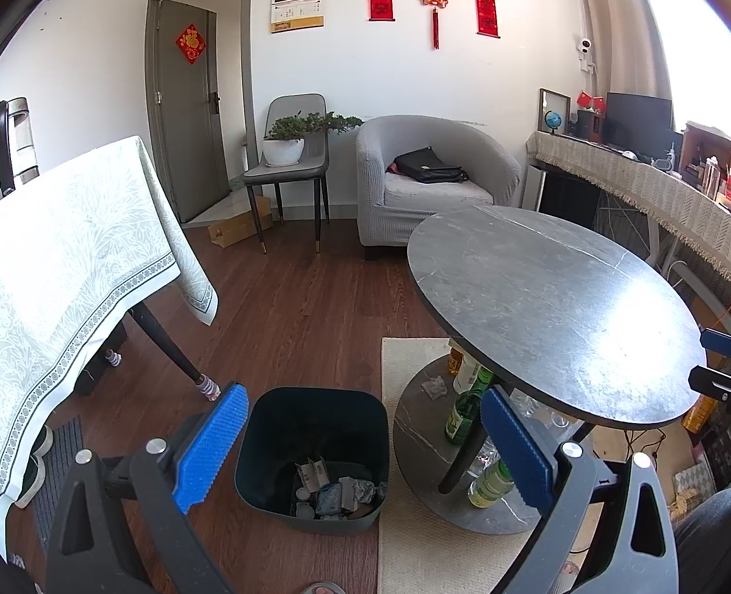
1. How far from the camera would you say the dark green bin at (317, 431) is (centimeters)?
That's 55.0 cm.
2. How far from the camera would you say the plant at (288, 154) is (centimeters)?
That's 131.5 cm.
3. How far from the camera would you say the armchair at (434, 195) is (centimeters)?
That's 113.1 cm.
4. How far from the camera would you say the beige rug at (412, 550) is (centimeters)?
That's 43.3 cm.
5. How far from the camera would you say the surface at (580, 473) is (centimeters)?
That's 5.2 cm.
6. How far from the camera would you say the round grey marble table at (546, 302) is (centimeters)?
That's 26.9 cm.
